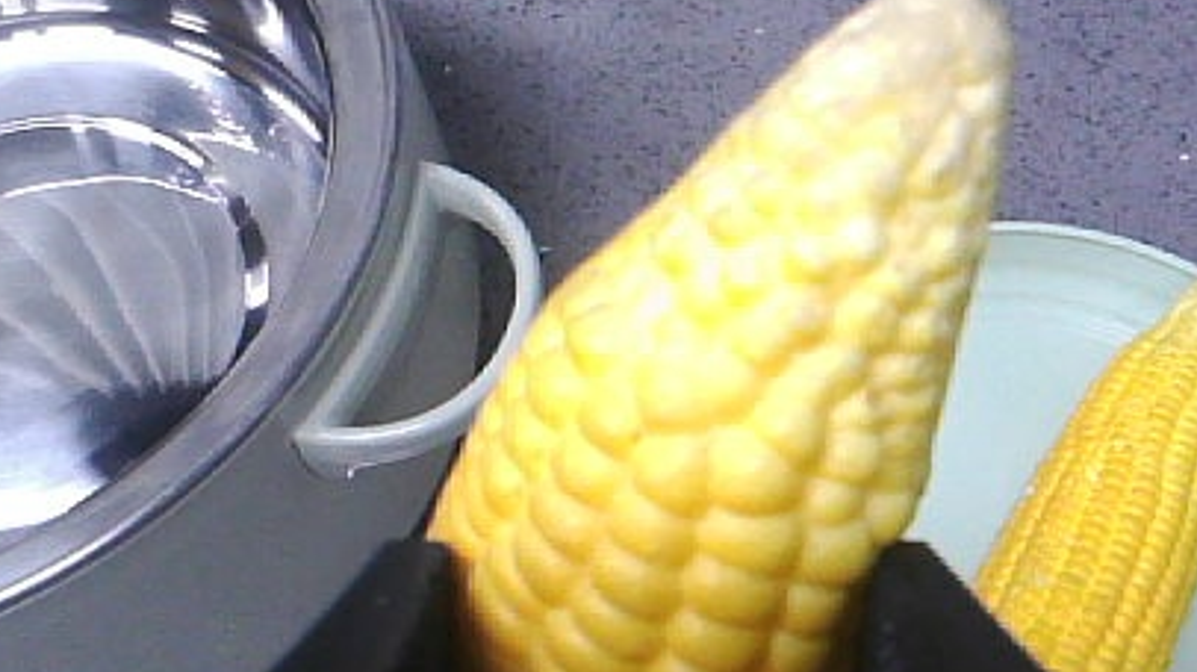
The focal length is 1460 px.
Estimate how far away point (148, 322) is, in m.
0.42
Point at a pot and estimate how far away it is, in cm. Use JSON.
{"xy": [101, 257], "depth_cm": 43.8}
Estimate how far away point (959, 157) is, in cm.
10.4
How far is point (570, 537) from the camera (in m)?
0.10
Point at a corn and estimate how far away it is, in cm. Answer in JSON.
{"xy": [691, 470], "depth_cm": 10.2}
